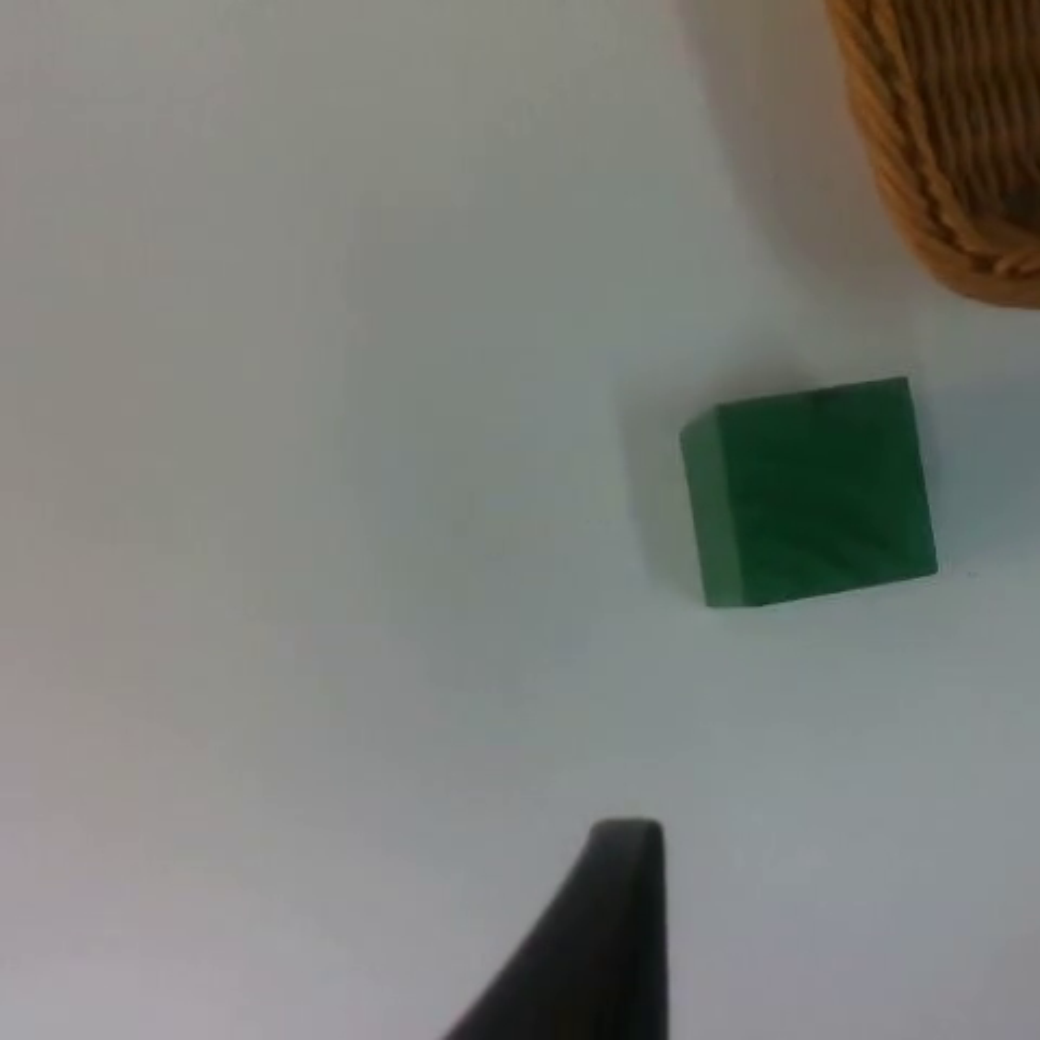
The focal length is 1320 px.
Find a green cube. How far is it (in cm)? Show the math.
Position in the image: (813, 490)
Edges: (792, 394), (823, 595)
Apparent size = √((823 − 792)² + (595 − 394)²) = 203 px
Physical size ≈ 4.8 cm
Distance from the camera = focal length × physical size ÷ apparent size = 1320 × 4.8 ÷ 203 = 31.2 cm
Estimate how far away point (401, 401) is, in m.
0.34
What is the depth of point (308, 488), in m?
0.34
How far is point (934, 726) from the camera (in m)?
0.37
